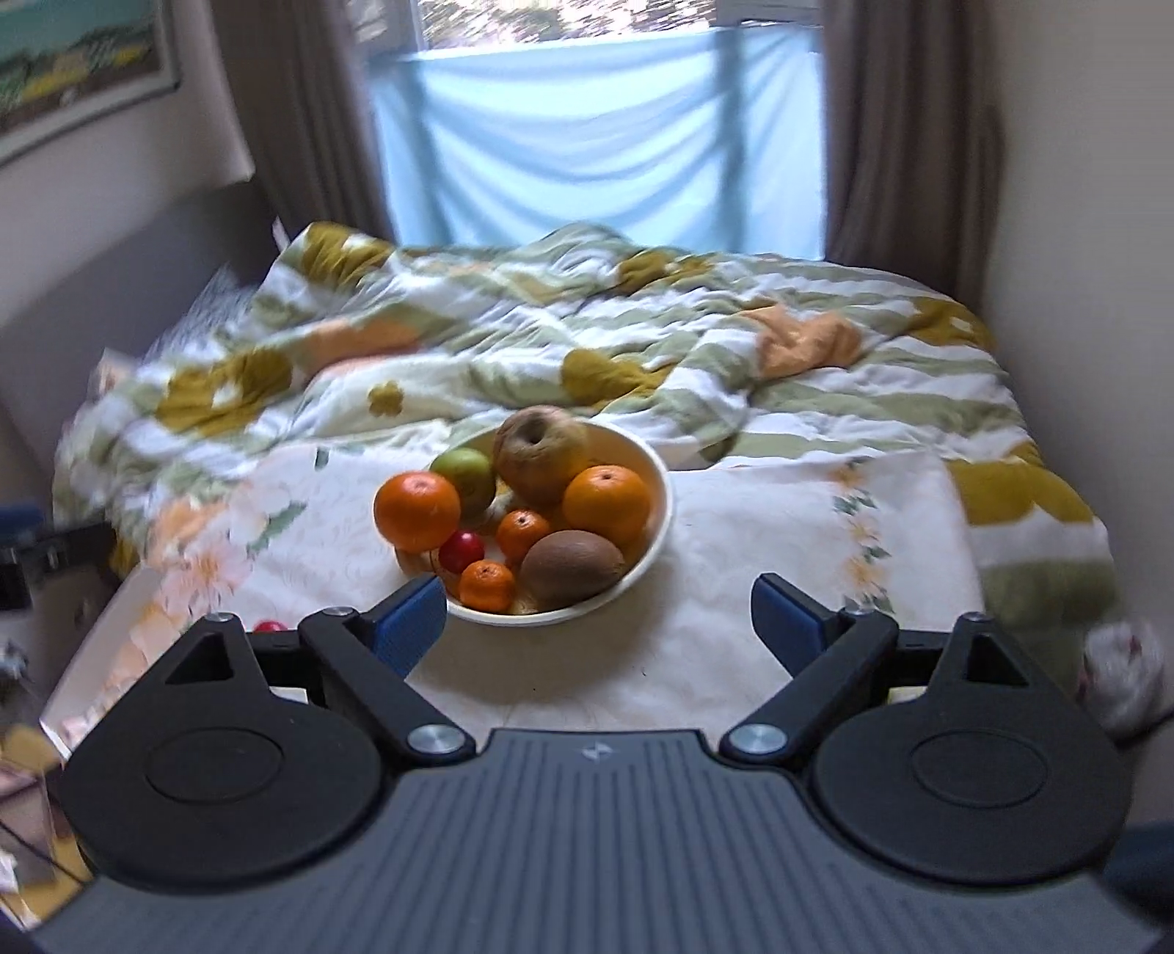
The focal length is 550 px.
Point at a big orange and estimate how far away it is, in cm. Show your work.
Location: (417, 505)
Opposite edges: (417, 471), (417, 552)
Apparent size = 552 - 471 = 81 px
Actual size ≈ 5.3 cm
Distance from the camera = focal length * actual size / apparent size = 550 * 5.3 / 81 = 36.0 cm
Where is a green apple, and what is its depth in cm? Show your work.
Location: (467, 468)
Opposite edges: (450, 449), (488, 506)
Apparent size = sqrt((488 - 450)^2 + (506 - 449)^2) = 69 px
Actual size ≈ 5.0 cm
Distance from the camera = focal length * actual size / apparent size = 550 * 5.0 / 69 = 39.9 cm
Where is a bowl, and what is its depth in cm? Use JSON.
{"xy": [609, 445], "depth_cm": 43.0}
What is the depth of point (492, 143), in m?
1.403
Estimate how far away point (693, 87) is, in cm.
119.4
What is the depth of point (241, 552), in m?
0.405
